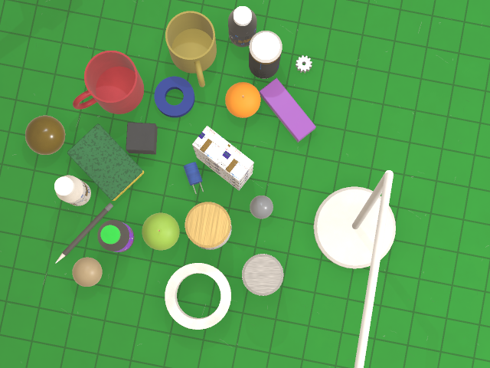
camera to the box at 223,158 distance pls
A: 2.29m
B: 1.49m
B
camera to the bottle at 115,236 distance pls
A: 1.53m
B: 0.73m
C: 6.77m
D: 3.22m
A
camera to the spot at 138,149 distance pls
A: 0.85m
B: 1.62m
B
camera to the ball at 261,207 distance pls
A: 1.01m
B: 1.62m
B
